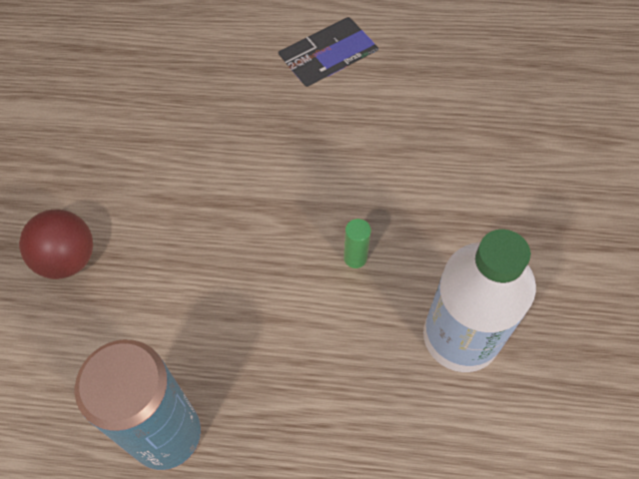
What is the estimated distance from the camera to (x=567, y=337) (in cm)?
53.9

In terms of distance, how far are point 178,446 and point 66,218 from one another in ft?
0.664

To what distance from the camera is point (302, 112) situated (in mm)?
644

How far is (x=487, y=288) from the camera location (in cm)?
42.5

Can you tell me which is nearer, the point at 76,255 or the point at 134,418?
the point at 134,418

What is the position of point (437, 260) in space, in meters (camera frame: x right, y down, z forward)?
(0.097, 0.018, 0.570)

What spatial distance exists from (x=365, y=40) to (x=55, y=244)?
14.15 inches

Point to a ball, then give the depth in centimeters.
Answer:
[56, 243], 52.0 centimeters

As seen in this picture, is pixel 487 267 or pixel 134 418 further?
pixel 487 267

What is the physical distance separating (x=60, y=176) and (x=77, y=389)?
0.285 metres

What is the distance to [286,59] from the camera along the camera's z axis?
0.674 meters

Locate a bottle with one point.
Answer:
(479, 300)

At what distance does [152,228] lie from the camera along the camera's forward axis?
586mm

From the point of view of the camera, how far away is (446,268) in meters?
0.454

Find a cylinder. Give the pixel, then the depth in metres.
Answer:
(356, 242), 0.527 metres

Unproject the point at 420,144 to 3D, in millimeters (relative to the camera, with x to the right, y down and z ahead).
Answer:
(91, -86, 626)

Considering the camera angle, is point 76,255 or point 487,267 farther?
point 76,255

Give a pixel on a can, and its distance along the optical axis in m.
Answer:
[138,404], 0.379 m

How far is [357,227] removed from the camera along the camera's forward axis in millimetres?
529

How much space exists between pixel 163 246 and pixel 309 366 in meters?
0.162

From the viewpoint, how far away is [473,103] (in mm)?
647
